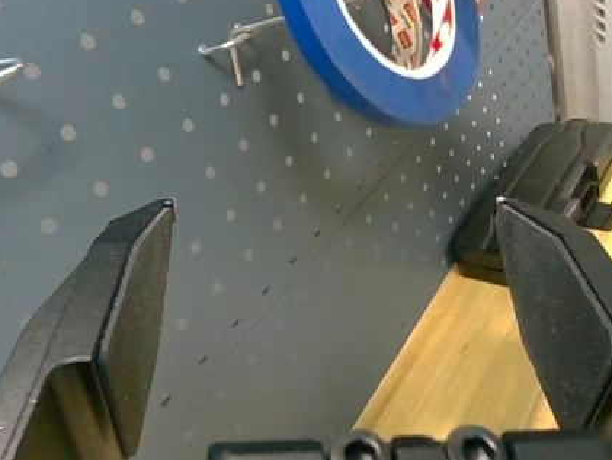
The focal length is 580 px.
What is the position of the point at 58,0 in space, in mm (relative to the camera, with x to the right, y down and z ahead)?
(-93, -86, 213)

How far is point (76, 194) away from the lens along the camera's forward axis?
0.23m

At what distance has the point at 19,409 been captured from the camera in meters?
0.07

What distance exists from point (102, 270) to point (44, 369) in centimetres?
2.2

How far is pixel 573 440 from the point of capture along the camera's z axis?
0.06 metres

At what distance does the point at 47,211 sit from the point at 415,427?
11.17 inches

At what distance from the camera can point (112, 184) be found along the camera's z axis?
0.24 meters

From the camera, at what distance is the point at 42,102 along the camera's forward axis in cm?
21.3

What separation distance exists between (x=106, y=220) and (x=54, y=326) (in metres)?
0.16

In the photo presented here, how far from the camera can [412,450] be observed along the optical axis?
0.06m

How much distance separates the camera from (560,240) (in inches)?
4.04

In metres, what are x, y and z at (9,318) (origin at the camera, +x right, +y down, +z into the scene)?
(-0.109, 0.032, 0.215)

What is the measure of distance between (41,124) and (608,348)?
20.2 cm

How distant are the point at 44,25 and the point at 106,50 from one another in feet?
0.09

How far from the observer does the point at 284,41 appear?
1.020ft

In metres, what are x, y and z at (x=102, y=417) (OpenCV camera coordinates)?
(-0.030, 0.028, 0.087)

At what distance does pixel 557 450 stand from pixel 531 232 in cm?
5.7

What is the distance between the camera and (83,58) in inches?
8.81
